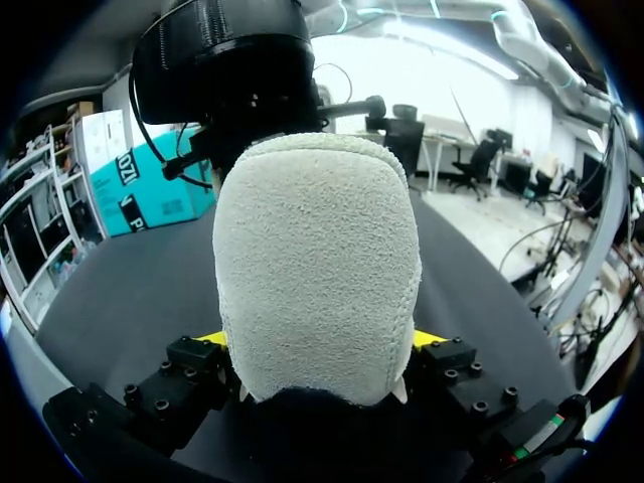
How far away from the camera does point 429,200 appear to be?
2.310m

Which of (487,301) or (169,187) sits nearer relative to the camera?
(487,301)

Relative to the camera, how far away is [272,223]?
5.5 centimetres

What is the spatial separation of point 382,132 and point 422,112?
1.066 meters

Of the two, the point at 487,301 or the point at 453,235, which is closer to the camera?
the point at 487,301

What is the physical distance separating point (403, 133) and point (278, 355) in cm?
227.8

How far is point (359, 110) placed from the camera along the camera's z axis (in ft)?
0.347

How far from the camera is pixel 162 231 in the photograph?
0.955 feet

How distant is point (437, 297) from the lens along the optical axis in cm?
15.3

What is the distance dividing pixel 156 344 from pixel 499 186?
14.752 feet

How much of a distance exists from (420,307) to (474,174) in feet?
10.567

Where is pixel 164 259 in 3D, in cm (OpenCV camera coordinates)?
(-20.8, 1.5, 22.1)

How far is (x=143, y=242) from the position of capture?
266mm

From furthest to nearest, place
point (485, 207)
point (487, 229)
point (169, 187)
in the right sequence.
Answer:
point (485, 207) > point (487, 229) > point (169, 187)

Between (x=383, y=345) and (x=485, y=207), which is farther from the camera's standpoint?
(x=485, y=207)

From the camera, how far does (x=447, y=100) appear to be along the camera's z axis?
2.392m

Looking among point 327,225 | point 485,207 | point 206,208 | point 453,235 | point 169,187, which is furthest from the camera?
point 485,207

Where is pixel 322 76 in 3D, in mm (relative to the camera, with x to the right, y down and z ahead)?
(-18, -2333, 2215)

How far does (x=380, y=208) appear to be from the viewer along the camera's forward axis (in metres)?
0.054

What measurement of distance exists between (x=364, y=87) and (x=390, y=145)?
4.290ft

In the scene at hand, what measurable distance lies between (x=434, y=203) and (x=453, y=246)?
239.4 cm

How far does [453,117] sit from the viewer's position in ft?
8.385

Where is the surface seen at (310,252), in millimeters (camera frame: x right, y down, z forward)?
(-3, 1, 55)
